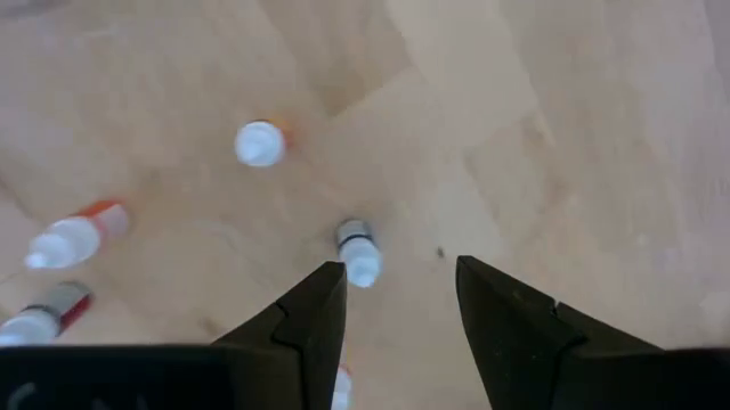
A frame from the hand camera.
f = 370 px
Between the small white-capped bottle located at 51,313 and the white cap located at 259,138, which would max() with key set to pixel x return, the white cap located at 259,138 or the small white-capped bottle located at 51,313?
(1) the small white-capped bottle (2) the white cap
2
Rotate this image 180 degrees: would the small white-capped bottle located at 51,313 then appear lower than the white cap located at 259,138?
(1) no (2) yes
1
In the camera image, which side of the small white-capped bottle located at 51,313, right or left, is the one nearer the gripper?
(1) left (2) right
2
